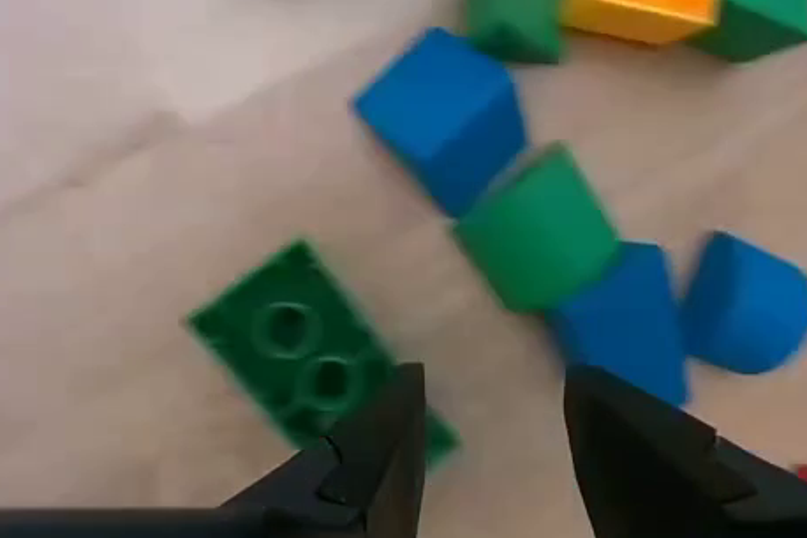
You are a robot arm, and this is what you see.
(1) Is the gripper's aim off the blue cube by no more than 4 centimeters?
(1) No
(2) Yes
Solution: (1)
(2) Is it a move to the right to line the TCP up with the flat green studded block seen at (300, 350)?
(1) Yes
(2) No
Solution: (2)
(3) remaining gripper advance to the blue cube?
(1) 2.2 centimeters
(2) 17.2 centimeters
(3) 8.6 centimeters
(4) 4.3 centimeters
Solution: (4)
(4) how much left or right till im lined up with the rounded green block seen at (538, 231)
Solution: Right 1.5 centimeters.
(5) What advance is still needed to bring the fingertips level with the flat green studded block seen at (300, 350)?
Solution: 2.1 centimeters.
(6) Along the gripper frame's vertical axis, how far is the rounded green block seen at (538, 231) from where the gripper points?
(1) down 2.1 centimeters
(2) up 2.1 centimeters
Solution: (2)
